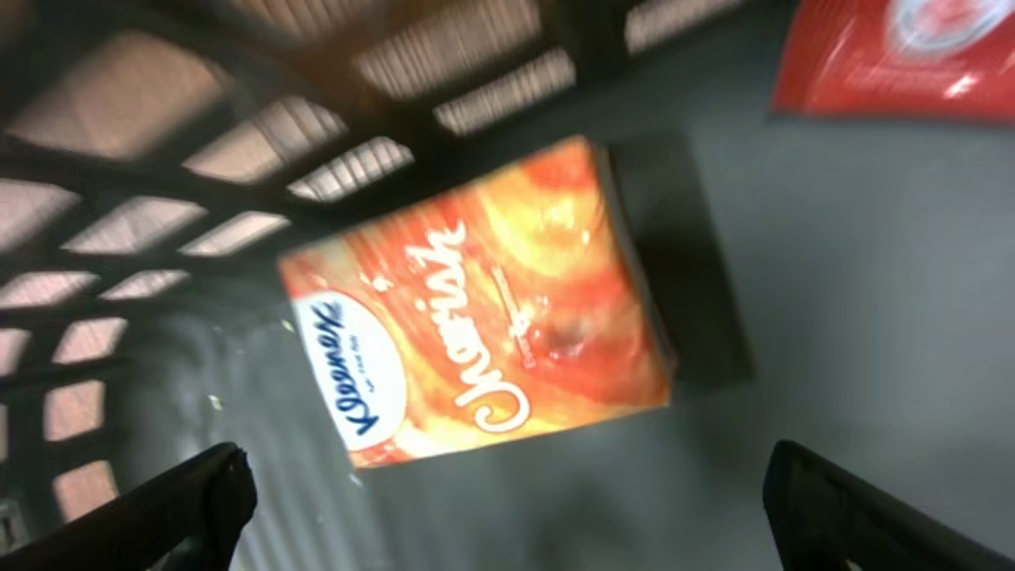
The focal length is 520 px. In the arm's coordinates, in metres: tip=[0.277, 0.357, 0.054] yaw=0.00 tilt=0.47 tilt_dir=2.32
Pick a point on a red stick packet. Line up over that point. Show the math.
Red stick packet: pixel (885, 56)
Where the gripper would land: (515, 452)
Error right in the image ≈ 0.060 m
Error up in the image ≈ 0.072 m
Image right, in the arm's axes = (cos(yaw), sin(yaw)) = (cos(0.00), sin(0.00)) = (1.000, 0.000)
Image up, in the arm's axes = (-sin(yaw), cos(yaw)) = (0.000, 1.000)
Move = error right × image right + error up × image up = 0.060 × (1.000, 0.000) + 0.072 × (0.000, 1.000) = (0.060, 0.072) m
Target = tip + move = (0.277, 0.357) + (0.060, 0.072) = (0.337, 0.429) m
Distance to move = √(0.060² + 0.072²) = 0.094 m
Lined up before moving (within 0.02 m)? 0.094 ≥ 0.02, so no
